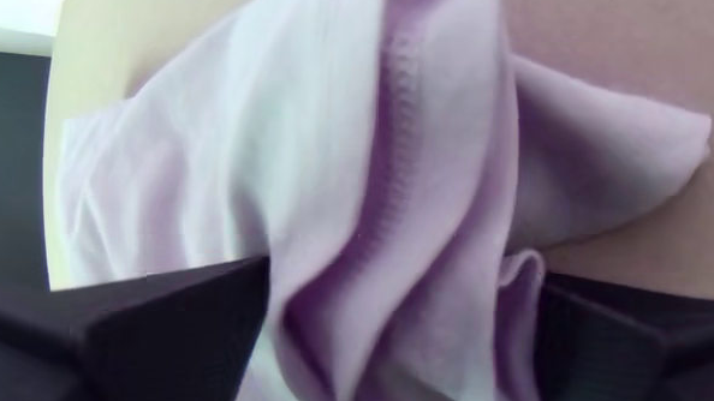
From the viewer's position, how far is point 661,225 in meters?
0.08

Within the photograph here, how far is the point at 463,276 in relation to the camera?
0.08 m

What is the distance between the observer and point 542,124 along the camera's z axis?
90 millimetres

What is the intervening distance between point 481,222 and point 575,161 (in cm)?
3.3

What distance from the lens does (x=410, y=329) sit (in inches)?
3.38

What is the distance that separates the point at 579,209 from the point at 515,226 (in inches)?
0.70

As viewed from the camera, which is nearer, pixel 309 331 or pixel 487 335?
pixel 487 335

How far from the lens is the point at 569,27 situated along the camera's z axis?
0.303 feet

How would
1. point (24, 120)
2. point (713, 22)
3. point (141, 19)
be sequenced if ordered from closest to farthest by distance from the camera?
point (713, 22) → point (141, 19) → point (24, 120)

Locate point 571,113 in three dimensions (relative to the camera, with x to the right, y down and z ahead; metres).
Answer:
(0.050, -0.020, 0.086)

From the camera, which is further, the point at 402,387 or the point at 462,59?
the point at 402,387

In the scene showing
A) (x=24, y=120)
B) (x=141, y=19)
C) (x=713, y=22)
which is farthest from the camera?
(x=24, y=120)

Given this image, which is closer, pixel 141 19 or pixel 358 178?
pixel 358 178

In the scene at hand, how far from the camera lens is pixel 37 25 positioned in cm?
57.4

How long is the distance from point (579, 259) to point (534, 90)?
0.151ft

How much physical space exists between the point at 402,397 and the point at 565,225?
0.06m

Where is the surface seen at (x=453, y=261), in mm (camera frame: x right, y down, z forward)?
(19, 12, 81)

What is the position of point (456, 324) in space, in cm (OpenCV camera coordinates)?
(2.0, 2.6, 8.0)

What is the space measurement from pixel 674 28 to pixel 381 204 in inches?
3.43

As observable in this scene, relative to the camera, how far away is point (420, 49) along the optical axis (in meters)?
0.07

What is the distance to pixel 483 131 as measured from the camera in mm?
75

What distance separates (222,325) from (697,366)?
8.9 cm

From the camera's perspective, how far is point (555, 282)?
0.270ft
